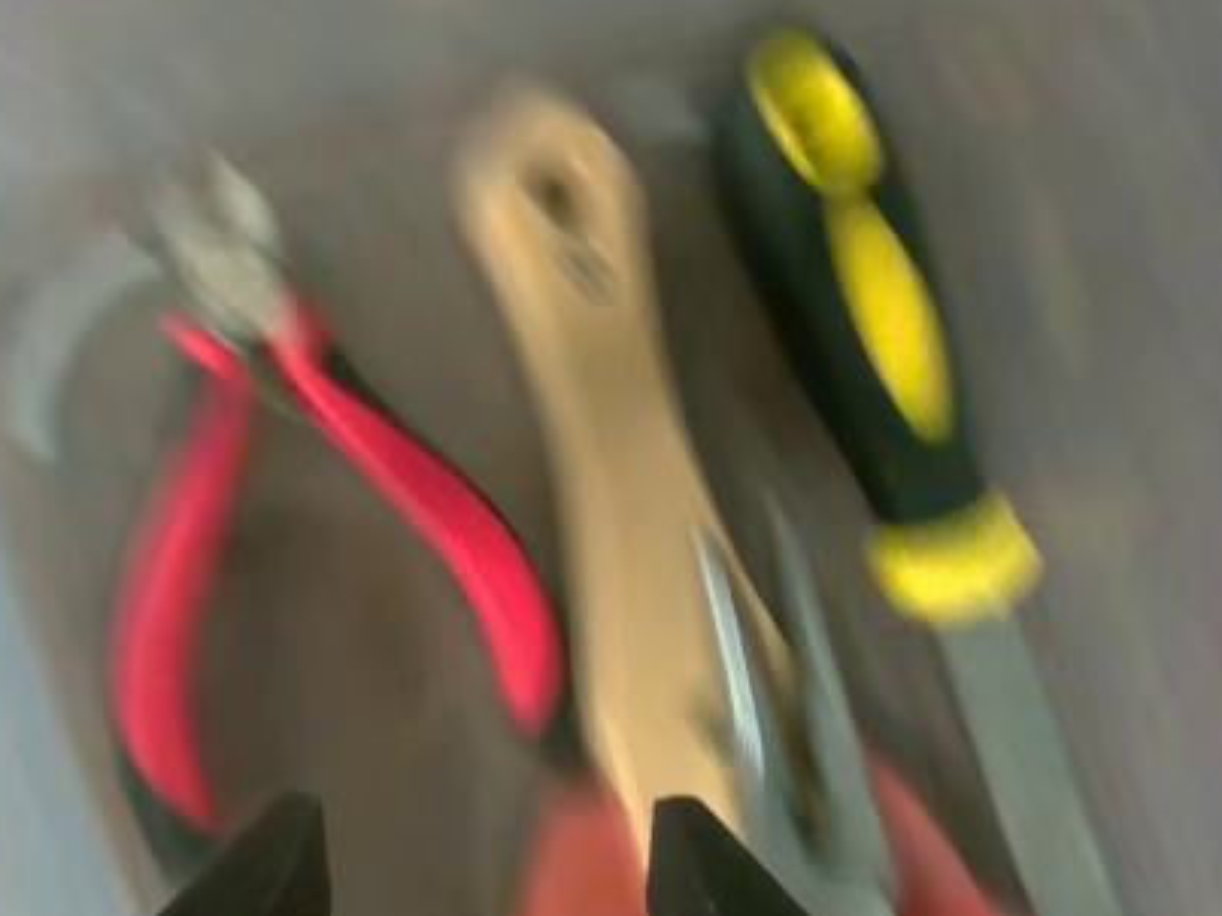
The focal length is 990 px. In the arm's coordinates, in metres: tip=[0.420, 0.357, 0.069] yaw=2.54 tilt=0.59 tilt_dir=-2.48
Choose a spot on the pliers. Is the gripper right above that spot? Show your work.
Pliers: pixel (253, 335)
Going straight down, the gripper lands at: (399, 749)
Error right in the picture ≈ -0.026 m
Error up in the picture ≈ 0.070 m
Picture right, in the arm's axes = (cos(yaw), sin(yaw)) = (cos(2.54), sin(2.54)) = (-0.824, 0.566)
Picture up, in the arm's axes = (-sin(yaw), cos(yaw)) = (-0.566, -0.824)
Move = error right × picture right + error up × picture up = -0.026 × (-0.824, 0.566) + 0.070 × (-0.566, -0.824) = (-0.018, -0.072) m
New position = tip + move = (0.420, 0.357) + (-0.018, -0.072) = (0.402, 0.285) m
Distance to move = √((-0.018)² + (-0.072)²) = 0.074 m
Lined up (within 0.02 m)? 0.074 ≥ 0.02, so no
